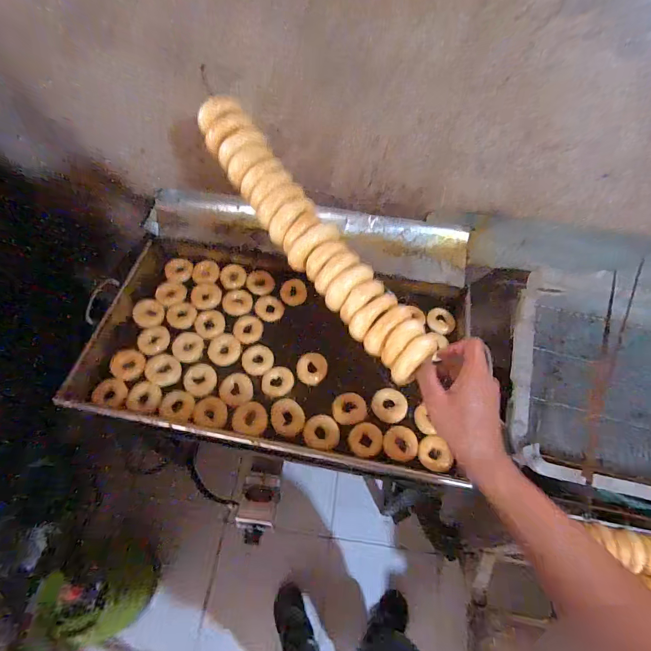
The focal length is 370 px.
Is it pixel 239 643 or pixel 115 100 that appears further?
pixel 239 643

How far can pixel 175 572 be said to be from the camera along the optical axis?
1.25 meters

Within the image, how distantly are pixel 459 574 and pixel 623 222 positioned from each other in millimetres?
1190

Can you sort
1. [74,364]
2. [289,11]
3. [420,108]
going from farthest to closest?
[74,364] > [420,108] > [289,11]

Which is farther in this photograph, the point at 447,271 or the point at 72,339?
the point at 447,271

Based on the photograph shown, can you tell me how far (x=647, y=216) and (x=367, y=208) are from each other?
62.4 cm

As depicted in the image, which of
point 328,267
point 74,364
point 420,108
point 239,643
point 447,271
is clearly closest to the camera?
point 328,267

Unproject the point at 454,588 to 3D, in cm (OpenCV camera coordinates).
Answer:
(44.2, 90.0, 125.2)

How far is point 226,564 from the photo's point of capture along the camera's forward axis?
133.8 centimetres

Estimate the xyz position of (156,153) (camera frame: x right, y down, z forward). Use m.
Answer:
(-0.412, -0.420, 0.890)

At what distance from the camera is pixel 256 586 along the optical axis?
1340mm

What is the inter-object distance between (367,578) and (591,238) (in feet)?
4.38

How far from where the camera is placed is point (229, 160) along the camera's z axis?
51.5 cm

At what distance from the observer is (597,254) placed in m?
0.92

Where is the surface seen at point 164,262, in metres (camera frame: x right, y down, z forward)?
(-0.431, -0.168, 0.978)

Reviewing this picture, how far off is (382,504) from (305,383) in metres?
0.89

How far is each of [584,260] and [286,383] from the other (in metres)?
0.82

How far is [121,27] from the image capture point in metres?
0.74

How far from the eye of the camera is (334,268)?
19.16 inches

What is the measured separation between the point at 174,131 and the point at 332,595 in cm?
156.0

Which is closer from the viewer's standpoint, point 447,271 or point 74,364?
point 74,364

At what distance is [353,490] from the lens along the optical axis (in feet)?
4.85

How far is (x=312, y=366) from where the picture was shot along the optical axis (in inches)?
33.97
